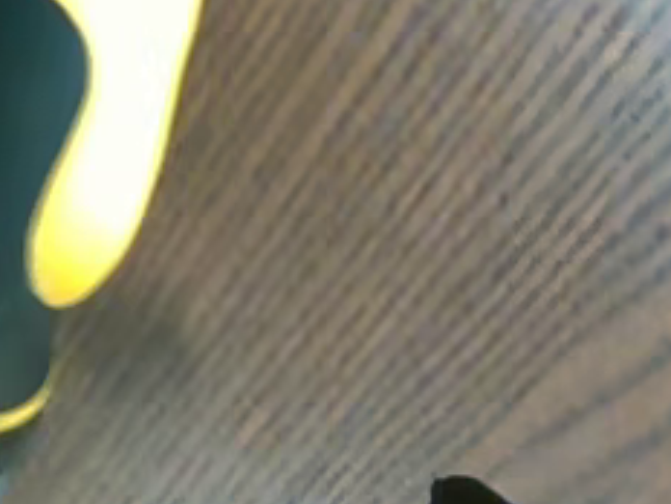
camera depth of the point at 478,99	0.12 m
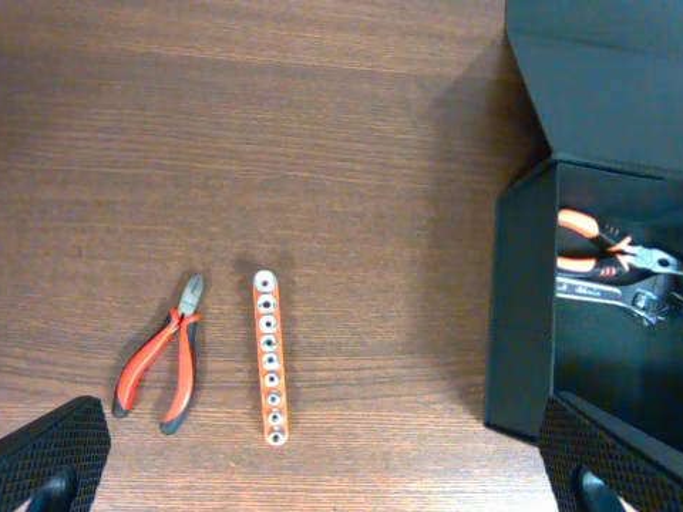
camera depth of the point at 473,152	0.39 m
